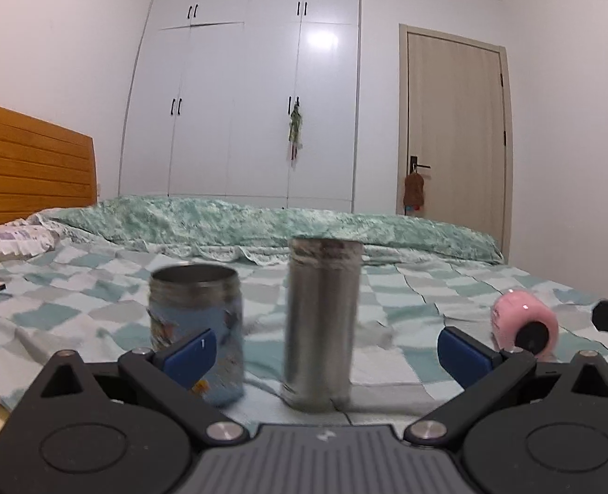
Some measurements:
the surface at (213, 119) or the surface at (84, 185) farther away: the surface at (213, 119)
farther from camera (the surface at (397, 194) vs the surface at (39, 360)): the surface at (397, 194)
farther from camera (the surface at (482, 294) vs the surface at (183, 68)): the surface at (183, 68)
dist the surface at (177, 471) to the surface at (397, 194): 2.40 meters
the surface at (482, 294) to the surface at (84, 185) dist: 2.09 meters
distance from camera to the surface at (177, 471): 0.05 meters
